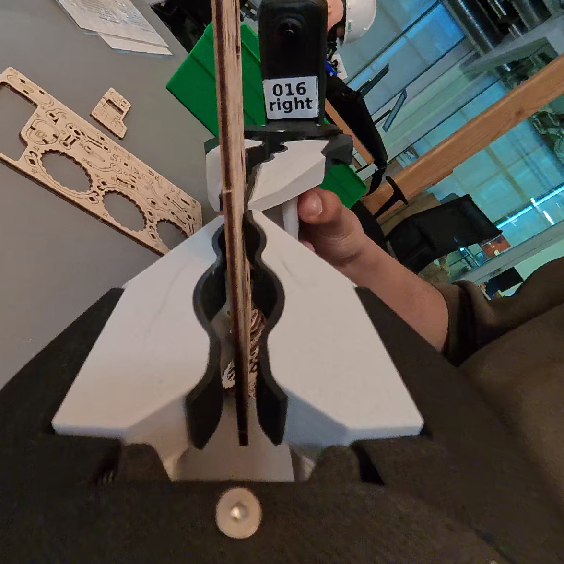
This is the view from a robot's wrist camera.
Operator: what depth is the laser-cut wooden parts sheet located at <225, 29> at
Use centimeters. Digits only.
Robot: 8.4
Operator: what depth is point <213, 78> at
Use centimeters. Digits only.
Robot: 42.3
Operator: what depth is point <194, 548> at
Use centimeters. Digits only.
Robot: 4.9
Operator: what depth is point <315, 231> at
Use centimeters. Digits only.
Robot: 28.1
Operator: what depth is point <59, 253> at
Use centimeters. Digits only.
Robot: 18.2
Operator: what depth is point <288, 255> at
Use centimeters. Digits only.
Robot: 10.7
